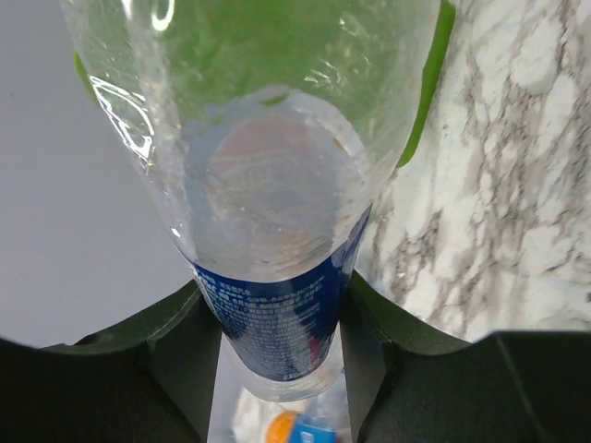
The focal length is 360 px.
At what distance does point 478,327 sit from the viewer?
333 millimetres

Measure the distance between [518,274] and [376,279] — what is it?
18.6 cm

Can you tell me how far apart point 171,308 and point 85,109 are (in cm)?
58.7

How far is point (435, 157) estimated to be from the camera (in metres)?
0.434

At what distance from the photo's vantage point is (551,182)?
12.08 inches

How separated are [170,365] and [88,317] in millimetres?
663

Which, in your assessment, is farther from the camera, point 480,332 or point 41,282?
point 41,282

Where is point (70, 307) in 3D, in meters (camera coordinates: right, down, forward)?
(-0.392, 0.141, 0.616)

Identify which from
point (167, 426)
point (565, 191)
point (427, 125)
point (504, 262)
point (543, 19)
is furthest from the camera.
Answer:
point (427, 125)

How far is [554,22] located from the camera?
0.341m

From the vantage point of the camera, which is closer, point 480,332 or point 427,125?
point 480,332

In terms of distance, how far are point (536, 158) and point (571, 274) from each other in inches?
4.31

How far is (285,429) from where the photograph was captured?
1.532ft

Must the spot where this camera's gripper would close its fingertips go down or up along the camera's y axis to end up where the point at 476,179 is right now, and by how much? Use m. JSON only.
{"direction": "up", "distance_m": 0.067}

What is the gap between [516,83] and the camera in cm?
36.0

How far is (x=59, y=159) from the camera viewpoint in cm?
56.0

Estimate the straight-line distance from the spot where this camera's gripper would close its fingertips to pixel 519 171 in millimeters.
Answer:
292

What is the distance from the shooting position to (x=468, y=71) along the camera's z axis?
1.378 feet

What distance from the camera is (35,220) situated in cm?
56.7

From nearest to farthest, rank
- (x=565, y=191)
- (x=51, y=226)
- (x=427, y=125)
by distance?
1. (x=565, y=191)
2. (x=427, y=125)
3. (x=51, y=226)

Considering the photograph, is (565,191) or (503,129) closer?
(565,191)

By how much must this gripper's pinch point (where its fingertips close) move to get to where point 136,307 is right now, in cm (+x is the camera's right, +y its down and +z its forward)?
(-29.1, 13.1, 51.1)

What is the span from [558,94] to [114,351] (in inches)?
15.57

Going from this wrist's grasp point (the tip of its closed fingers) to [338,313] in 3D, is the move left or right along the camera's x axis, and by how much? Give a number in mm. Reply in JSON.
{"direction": "right", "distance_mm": 19}

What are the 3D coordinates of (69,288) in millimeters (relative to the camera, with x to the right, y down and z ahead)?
(-389, 106, 609)

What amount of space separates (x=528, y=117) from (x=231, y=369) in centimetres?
69.3

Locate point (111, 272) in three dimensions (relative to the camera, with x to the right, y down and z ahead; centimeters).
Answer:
(-32.8, 8.2, 63.0)
